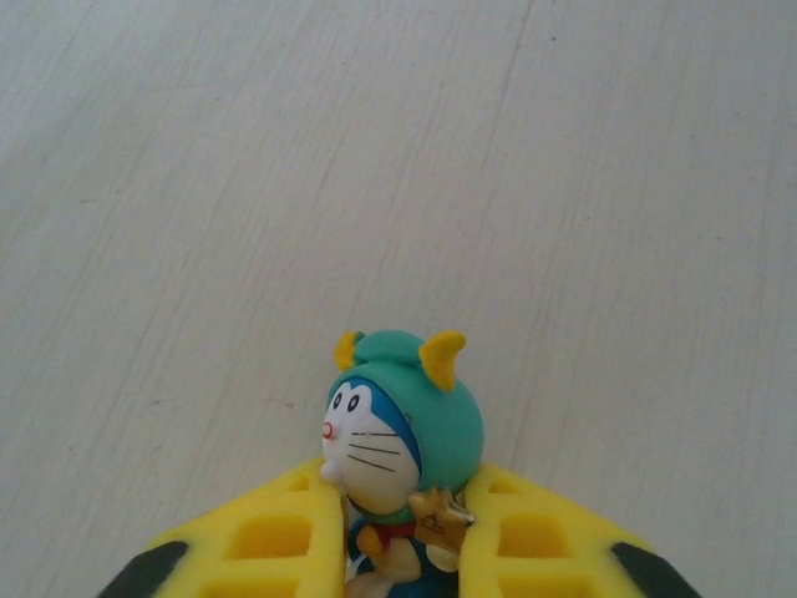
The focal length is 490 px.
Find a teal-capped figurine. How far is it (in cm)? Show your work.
Position in the image: (402, 441)
Endpoints: (324, 463), (478, 466)
Size in the image = sqrt((478 - 324)^2 + (466 - 463)^2) = 154 px
Real size: about 2.6 cm
Distance from the camera = focal length * real size / size in the image = 490 * 2.6 / 154 = 8.3 cm
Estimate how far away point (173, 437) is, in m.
0.101
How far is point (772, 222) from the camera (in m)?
0.115
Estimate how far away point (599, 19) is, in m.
0.130
